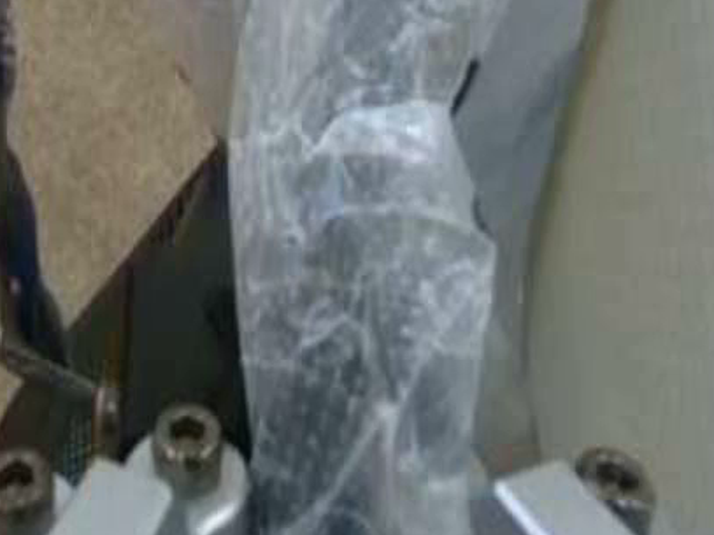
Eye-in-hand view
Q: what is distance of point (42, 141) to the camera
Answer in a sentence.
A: It's about 20.4 in away.
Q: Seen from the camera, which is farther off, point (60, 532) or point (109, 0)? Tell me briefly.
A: Looks like point (109, 0).
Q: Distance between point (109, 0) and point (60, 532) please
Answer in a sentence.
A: The distance is about 21.9 in.
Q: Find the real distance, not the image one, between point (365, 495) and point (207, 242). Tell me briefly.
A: roughly 1.6 in
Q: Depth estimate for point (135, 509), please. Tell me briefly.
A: 3.4 in or so.
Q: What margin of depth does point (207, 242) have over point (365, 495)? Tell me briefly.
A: About 1.0 in further away.
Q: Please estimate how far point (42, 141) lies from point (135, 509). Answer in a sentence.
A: I'd say 18.7 in.
